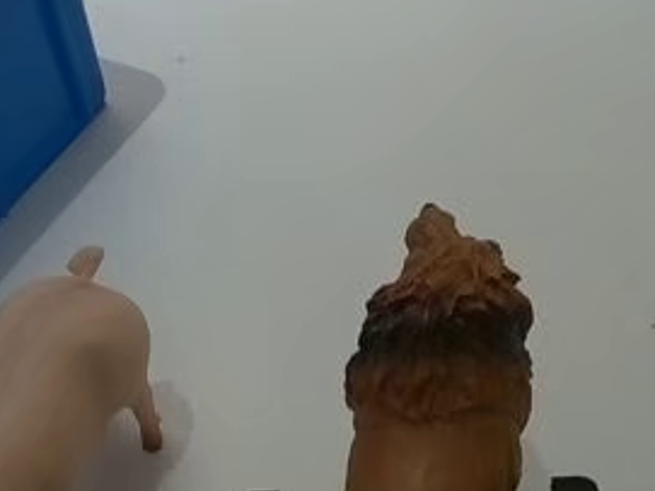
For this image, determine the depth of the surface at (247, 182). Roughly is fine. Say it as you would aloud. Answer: two hundred eighty-five millimetres
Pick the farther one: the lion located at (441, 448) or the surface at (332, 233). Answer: the surface at (332, 233)
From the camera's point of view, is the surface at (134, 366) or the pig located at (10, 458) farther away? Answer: the surface at (134, 366)
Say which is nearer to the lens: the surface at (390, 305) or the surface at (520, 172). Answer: the surface at (390, 305)
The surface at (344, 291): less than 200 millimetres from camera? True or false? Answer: false
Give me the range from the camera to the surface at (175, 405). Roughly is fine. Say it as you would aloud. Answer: two hundred thirty-one millimetres
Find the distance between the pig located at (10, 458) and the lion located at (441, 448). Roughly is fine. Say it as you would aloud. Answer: seventy-seven millimetres
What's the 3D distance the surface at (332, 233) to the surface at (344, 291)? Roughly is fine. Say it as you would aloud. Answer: twenty-two millimetres
